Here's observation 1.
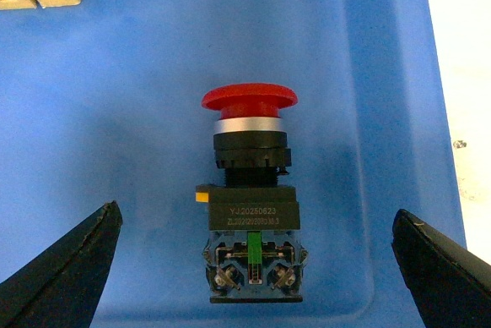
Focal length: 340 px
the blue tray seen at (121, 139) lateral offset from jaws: 55 millimetres to the left
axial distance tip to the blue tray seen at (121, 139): 57 millimetres
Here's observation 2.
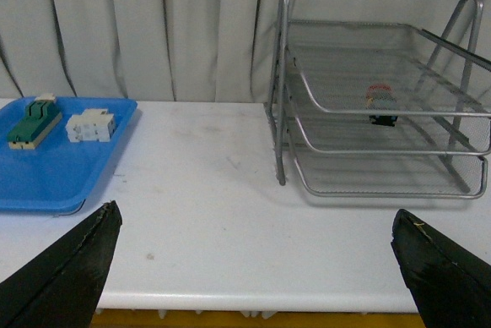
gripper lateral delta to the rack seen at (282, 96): 85 millimetres to the right
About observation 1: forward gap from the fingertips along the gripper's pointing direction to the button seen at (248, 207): 12 millimetres
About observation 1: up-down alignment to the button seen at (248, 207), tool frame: 11 millimetres down
